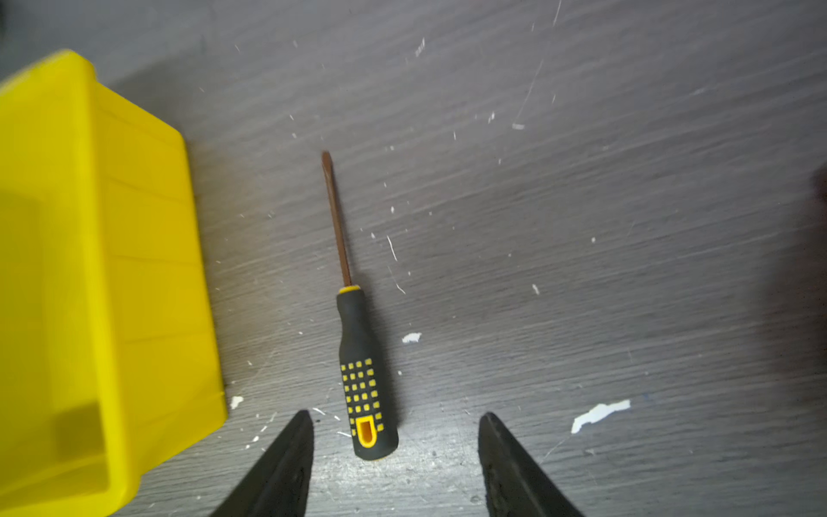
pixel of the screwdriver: (358, 358)
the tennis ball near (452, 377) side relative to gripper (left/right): no tennis ball in view
